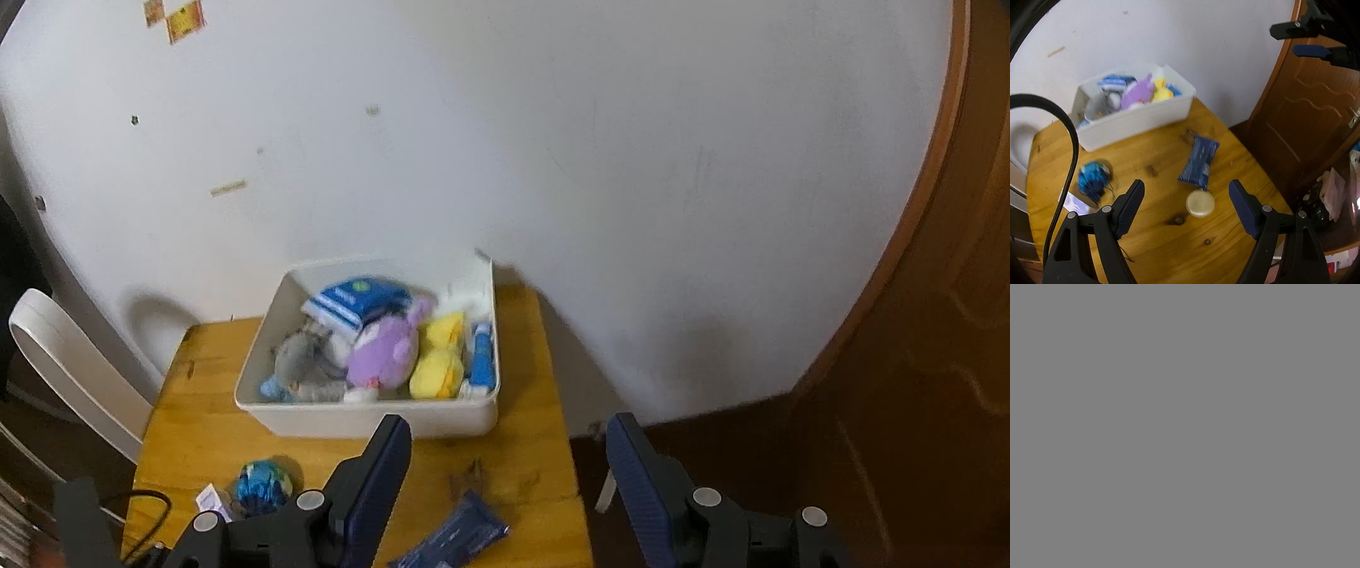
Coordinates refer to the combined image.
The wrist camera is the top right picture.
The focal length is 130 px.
- what is distance of the dark blue foil packet at 1199,165 to the camera
(Unit: centimeters) Use a full sentence.
- From the viewpoint of this photo, the dark blue foil packet at 1199,165 is 23.5 cm away.
- Which one is closer up, the white plastic bin at 1133,122 or the wooden table at 1163,251? Use a full sentence.
- Between the white plastic bin at 1133,122 and the wooden table at 1163,251, the one closer to the camera is the wooden table.
- Check whether the distance from the camera to the spot at pixel 1227,254 is below 10 cm. Reply YES or NO.
- NO
- For this image, determine the depth of the small round cream-gold tin at 1200,204. (Unit: centimeters) Use a full sentence.
- Seen from the camera, the small round cream-gold tin at 1200,204 lies at a depth of 20.8 cm.
